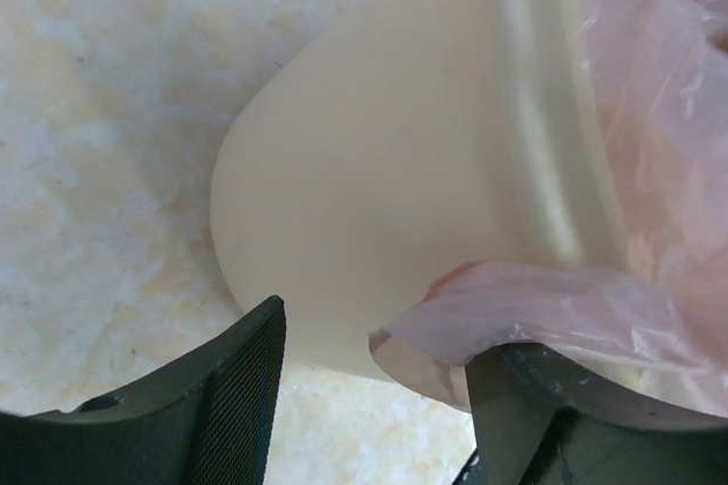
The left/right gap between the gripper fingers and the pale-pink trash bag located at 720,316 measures 8.8 cm right.
